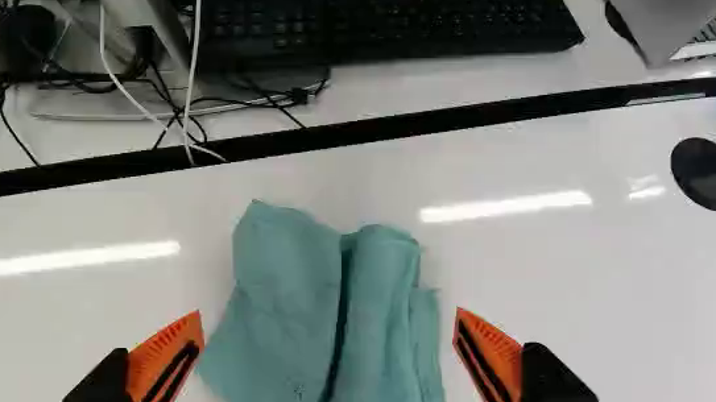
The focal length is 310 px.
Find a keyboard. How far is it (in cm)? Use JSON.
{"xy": [380, 15], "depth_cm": 35.2}
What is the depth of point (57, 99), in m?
0.350
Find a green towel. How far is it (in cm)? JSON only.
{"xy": [336, 338], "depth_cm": 27.2}
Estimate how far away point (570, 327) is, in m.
0.299
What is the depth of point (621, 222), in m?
0.326
